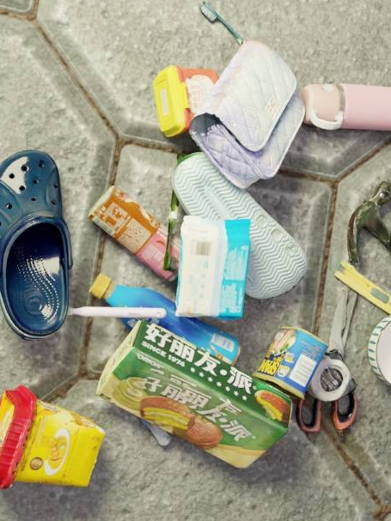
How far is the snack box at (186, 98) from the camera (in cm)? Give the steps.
Opposite edges: (173, 65), (173, 136)
True size parallel to the image plane: about 10.0 cm
Size in the image = 136 - 65 = 71 px
Focal length: about 790 px
Depth = focal length * true size / size in the image = 790 * 10.0 / 71 = 111.3 cm
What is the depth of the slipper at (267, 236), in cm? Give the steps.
Opposite edges: (188, 155), (289, 291)
True size parallel to the image plane: about 23.6 cm
Size in the image = sqrt((289 - 188)^2 + (291 - 155)^2) = 169 px
Depth = focal length * true size / size in the image = 790 * 23.6 / 169 = 110.3 cm
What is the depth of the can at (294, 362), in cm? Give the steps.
Opposite edges: (306, 330), (278, 386)
True size parallel to the image plane: about 8.7 cm
Size in the image = sqrt((306 - 278)^2 + (386 - 330)^2) = 63 px
Depth = focal length * true size / size in the image = 790 * 8.7 / 63 = 109.1 cm
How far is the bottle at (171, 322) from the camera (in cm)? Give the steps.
Opposite edges: (95, 279), (239, 350)
True size parallel to the image plane: about 21.9 cm
Size in the image = sqrt((239 - 95)^2 + (350 - 279)^2) = 161 px
Depth = focal length * true size / size in the image = 790 * 21.9 / 161 = 107.5 cm
